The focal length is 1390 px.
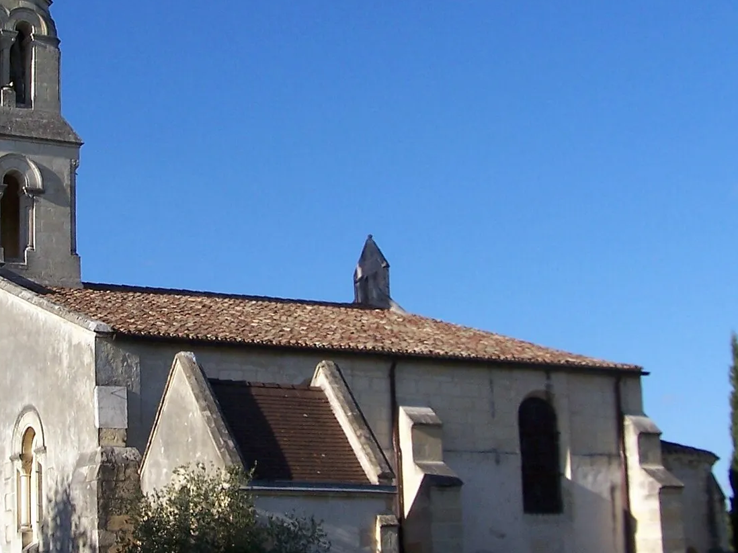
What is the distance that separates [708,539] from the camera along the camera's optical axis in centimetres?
3659

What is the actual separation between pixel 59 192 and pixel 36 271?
2.26 m

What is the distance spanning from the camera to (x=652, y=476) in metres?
33.7

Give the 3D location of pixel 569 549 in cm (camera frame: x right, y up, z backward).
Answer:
(462, -633, -3272)

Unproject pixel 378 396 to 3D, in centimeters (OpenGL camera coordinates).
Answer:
(19, -264, -3058)

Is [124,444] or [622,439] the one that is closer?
[124,444]

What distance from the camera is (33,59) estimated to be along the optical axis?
117 feet

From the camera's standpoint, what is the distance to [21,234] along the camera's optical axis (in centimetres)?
3434

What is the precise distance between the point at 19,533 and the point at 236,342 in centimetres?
620

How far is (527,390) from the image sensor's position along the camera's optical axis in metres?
33.1

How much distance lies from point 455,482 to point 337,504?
4.47m

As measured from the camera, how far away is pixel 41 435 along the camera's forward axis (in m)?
28.3

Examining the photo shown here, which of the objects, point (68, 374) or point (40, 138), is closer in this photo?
point (68, 374)

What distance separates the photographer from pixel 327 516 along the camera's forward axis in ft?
82.7

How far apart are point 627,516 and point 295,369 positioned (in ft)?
31.5

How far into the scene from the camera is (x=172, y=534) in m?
22.9

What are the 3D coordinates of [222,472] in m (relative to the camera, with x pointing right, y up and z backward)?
(-2.52, -3.38, -23.86)

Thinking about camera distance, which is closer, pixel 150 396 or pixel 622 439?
pixel 150 396

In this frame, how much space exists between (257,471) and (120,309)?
6.45m

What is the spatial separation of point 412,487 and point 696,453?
35.7ft

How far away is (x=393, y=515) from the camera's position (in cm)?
2590
